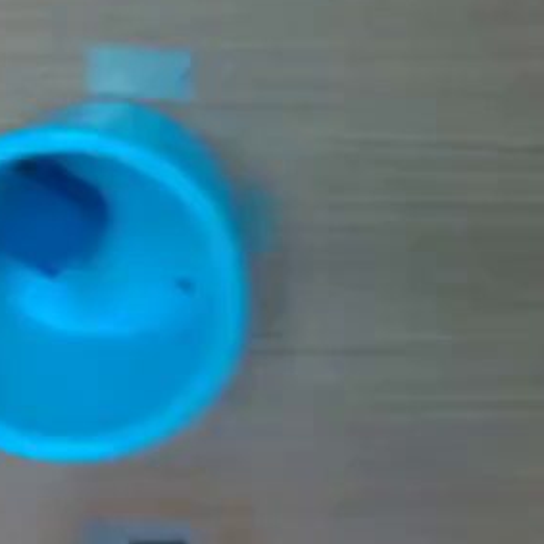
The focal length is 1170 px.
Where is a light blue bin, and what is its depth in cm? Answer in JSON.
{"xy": [66, 318], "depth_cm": 39.9}
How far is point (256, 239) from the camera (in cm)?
39.7
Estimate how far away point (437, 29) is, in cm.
37.4
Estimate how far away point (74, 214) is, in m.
0.361
